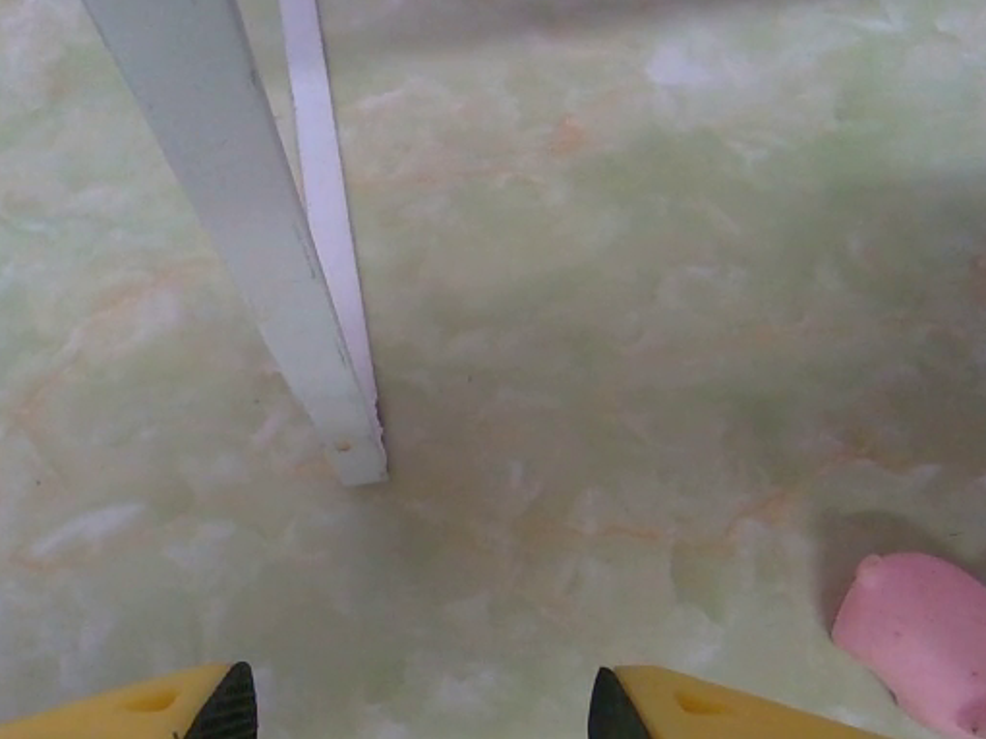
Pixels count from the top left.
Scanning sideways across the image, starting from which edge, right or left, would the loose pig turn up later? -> left
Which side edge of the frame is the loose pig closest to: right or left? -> right
